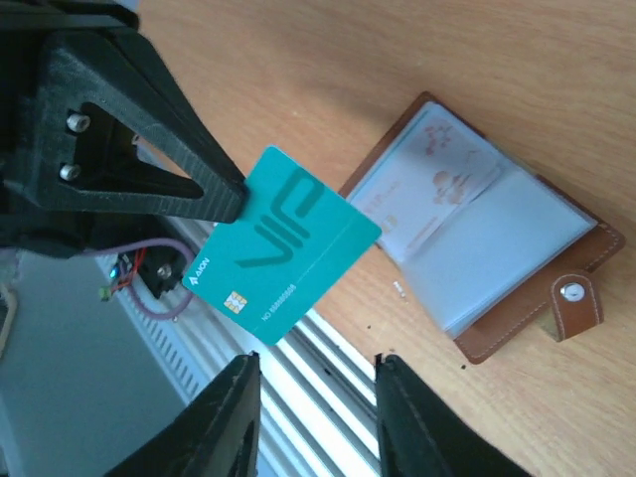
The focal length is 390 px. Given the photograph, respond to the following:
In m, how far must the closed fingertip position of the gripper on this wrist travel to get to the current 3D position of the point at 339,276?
0.07

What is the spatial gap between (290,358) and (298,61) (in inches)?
10.24

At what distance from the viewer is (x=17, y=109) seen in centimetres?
12.7

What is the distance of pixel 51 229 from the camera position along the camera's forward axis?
0.34 metres

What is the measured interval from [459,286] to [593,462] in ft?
0.37

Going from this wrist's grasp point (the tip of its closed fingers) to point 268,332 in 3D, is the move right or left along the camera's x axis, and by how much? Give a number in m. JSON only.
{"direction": "left", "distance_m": 0.022}

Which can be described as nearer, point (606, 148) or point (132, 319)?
point (606, 148)

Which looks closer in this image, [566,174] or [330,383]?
[566,174]

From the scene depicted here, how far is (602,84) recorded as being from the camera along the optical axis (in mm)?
218

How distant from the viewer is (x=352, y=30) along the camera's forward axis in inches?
12.63

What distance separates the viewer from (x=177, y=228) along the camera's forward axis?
419 mm

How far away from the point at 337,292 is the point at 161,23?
0.42 metres

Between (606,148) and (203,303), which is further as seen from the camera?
(203,303)

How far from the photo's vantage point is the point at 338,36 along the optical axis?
328mm

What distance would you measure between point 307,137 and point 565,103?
0.618 ft

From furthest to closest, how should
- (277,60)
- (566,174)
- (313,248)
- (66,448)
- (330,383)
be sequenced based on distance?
1. (66,448)
2. (277,60)
3. (330,383)
4. (566,174)
5. (313,248)

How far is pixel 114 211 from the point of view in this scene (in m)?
0.15

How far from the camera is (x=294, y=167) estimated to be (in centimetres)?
14.1

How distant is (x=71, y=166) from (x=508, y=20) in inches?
10.50

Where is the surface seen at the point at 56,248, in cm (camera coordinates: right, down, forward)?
(-23.6, 1.2, 35.3)

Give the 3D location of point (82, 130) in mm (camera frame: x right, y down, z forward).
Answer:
(-81, -36, 134)

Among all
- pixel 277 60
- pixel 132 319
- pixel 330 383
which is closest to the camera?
pixel 330 383

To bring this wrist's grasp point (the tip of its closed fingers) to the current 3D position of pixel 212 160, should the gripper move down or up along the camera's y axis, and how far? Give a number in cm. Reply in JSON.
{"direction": "up", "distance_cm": 6.1}

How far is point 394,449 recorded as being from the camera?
81 mm

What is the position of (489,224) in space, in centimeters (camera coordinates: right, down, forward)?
(9.8, -0.7, 21.9)

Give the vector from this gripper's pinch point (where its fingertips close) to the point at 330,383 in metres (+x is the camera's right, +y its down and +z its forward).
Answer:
(0.011, 0.079, 0.204)

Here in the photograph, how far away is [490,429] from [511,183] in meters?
0.15
